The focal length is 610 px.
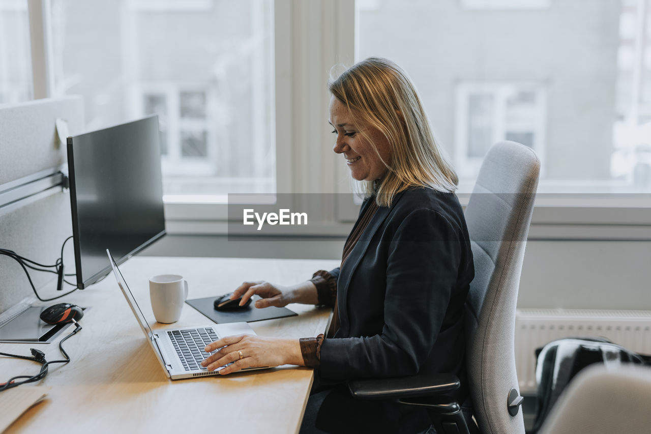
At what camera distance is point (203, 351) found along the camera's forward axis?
1.15 m

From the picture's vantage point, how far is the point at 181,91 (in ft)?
7.17

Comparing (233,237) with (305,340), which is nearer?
(305,340)

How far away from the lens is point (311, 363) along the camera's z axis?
1091 mm

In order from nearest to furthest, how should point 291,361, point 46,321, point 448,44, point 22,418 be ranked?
point 22,418 < point 291,361 < point 46,321 < point 448,44

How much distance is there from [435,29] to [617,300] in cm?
111

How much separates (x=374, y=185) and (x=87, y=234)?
635 millimetres

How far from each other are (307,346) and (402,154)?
424mm

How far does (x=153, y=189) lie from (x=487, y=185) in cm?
89

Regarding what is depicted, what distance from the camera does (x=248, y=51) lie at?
2.12m

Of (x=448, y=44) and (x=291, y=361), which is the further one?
(x=448, y=44)

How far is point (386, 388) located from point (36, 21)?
1772 mm

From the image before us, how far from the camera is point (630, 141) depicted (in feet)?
6.86

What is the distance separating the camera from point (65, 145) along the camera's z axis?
5.47 feet

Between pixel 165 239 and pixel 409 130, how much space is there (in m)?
1.22

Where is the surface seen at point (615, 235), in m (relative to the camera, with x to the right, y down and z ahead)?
(0.96, 0.06, 2.02)

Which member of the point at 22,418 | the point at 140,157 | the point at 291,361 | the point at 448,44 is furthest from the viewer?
the point at 448,44

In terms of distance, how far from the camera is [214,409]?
3.10 feet

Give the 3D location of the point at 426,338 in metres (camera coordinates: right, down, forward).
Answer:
(0.18, 0.21, 1.07)

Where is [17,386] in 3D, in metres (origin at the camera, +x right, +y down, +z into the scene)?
(-0.51, 0.28, 1.00)

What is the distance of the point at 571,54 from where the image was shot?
204 cm

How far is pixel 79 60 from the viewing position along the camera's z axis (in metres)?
2.19

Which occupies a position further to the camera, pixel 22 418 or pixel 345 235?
pixel 345 235
